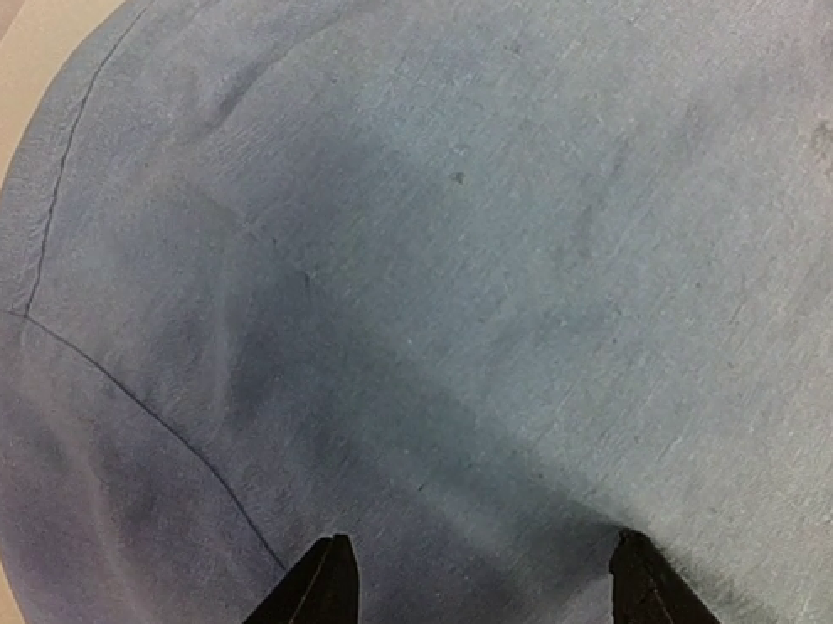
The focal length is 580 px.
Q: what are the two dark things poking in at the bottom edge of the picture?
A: the gripper's fingertips
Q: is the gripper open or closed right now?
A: open
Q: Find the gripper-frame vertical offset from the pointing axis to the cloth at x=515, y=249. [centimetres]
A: Moving 4.6 cm up aligns it.
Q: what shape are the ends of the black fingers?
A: they taper to narrow, slightly blunt tips.
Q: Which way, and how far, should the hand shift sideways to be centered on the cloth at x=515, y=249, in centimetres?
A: 0.6 cm to the right, roughly.
